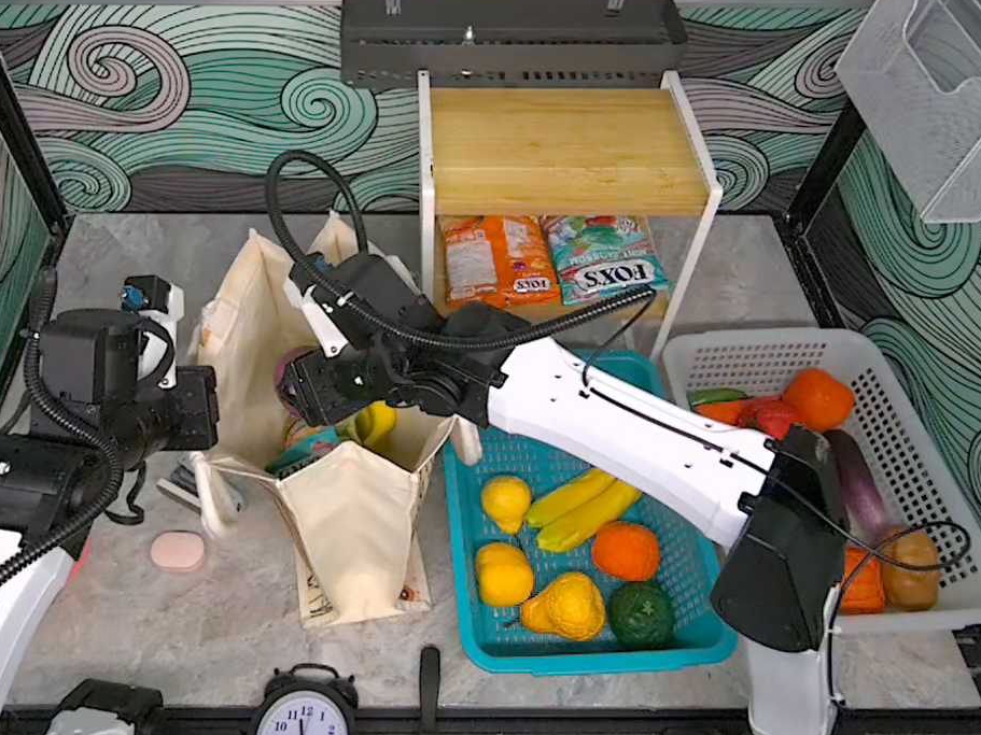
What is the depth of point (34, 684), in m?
0.806
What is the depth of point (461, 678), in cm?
80.9
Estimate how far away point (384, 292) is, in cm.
59.8
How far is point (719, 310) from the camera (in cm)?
112.2
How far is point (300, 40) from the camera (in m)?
1.043
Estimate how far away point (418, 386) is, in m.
0.566
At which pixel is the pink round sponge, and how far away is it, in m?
(168, 551), 0.875 m
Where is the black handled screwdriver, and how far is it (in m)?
(429, 674), 0.799 m
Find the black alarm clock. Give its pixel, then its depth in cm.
(303, 732), 74.8 cm
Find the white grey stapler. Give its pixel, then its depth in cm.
(180, 482), 92.4 cm
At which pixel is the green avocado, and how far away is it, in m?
(640, 617), 0.790 m
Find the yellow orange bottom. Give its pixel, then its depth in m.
(504, 577), 0.820 m
